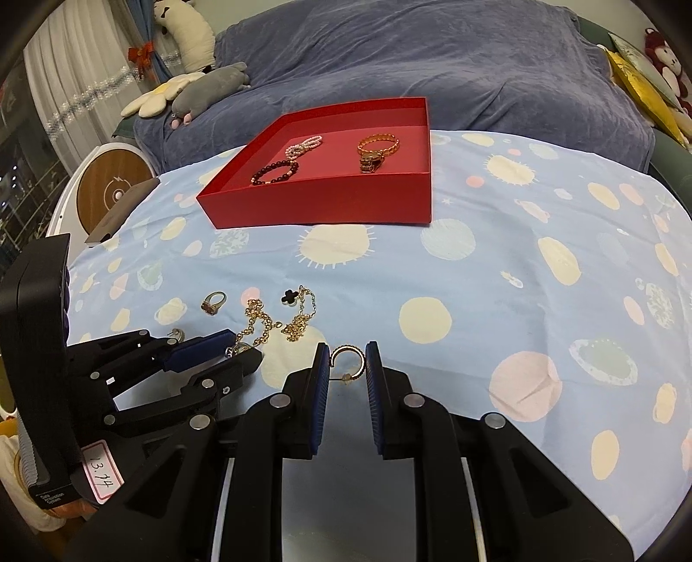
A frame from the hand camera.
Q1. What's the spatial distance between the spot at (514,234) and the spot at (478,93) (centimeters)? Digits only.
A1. 66.5

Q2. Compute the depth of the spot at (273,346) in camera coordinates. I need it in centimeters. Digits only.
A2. 17.4

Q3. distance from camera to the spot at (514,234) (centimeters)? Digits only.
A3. 18.9

